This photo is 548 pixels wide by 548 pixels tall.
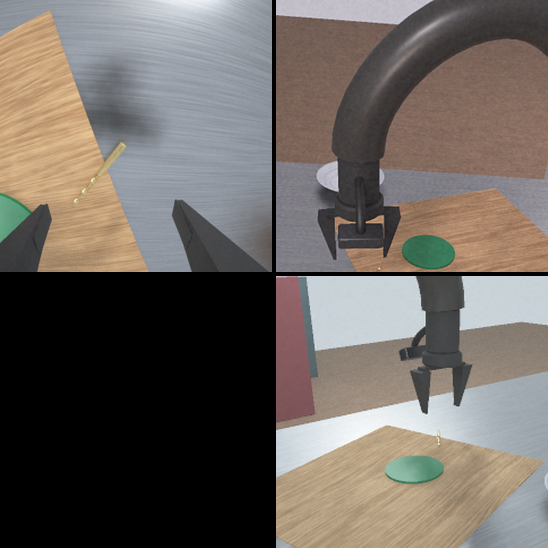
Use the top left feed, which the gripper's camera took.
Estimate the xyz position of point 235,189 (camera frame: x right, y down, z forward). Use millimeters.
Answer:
(109, 57, 181)

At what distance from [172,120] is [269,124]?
0.108 meters

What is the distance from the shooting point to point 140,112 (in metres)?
0.144

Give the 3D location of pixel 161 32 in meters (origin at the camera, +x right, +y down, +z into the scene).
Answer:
(0.021, -0.076, 0.126)

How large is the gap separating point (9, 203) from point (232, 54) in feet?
0.833

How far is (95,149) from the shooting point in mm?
149

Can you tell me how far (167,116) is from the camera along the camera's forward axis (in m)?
0.148

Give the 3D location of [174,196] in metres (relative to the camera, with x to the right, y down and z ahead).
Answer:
(0.038, 0.058, 0.174)

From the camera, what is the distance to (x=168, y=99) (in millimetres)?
143

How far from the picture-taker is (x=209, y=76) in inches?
5.53

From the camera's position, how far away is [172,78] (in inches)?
5.44

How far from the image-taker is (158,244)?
0.196 metres

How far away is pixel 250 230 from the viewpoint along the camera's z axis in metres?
0.212

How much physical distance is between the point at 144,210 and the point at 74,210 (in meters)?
0.069

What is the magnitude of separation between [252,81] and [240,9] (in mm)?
66

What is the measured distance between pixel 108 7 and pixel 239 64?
0.115 m

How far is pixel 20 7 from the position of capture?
10.5 cm

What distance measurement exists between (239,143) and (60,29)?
0.181 metres
